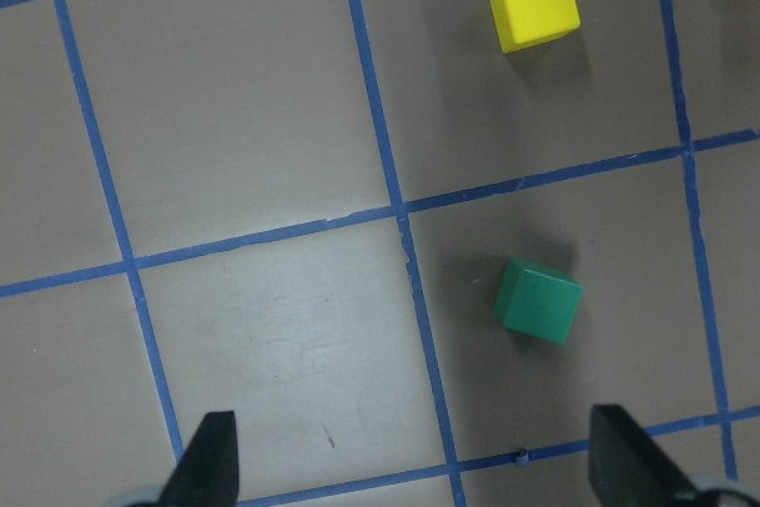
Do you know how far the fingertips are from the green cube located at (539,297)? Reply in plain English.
Distance from the fingertips to the green cube located at (539,297): 0.315 m.
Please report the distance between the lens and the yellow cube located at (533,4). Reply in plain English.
The camera depth at the yellow cube located at (533,4) is 0.419 m.
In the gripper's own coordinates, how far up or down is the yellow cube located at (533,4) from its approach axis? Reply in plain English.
In the wrist camera image, the vertical offset of the yellow cube located at (533,4) from the gripper's pointing line is 0.181 m up.
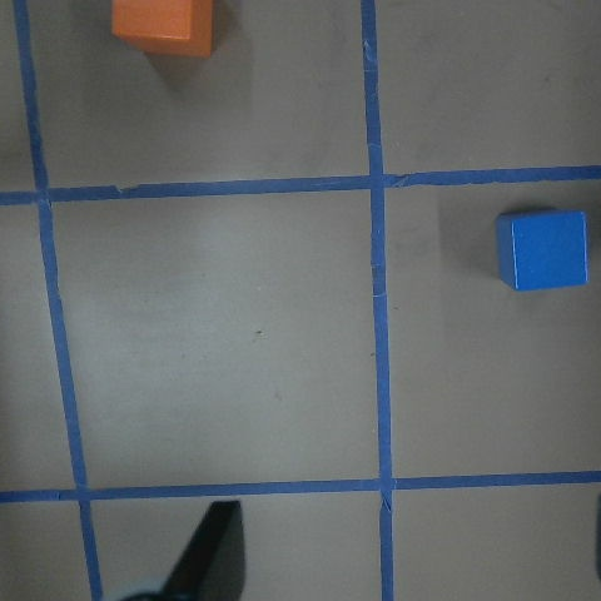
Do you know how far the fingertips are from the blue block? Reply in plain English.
Distance from the fingertips to the blue block: 0.262 m.
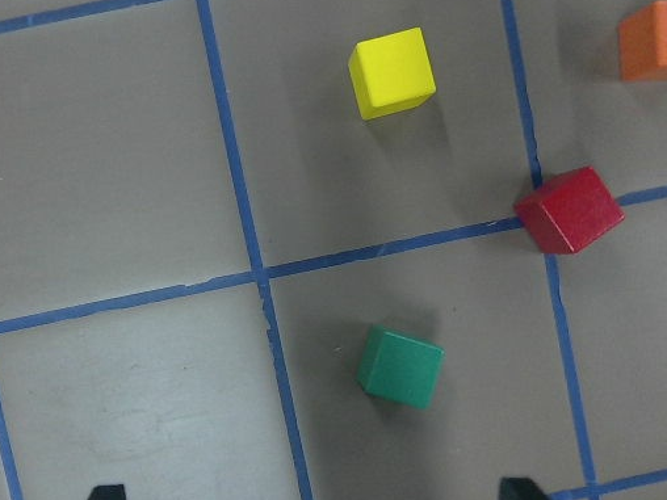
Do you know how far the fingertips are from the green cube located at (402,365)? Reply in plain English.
Distance from the fingertips to the green cube located at (402,365): 0.320 m.
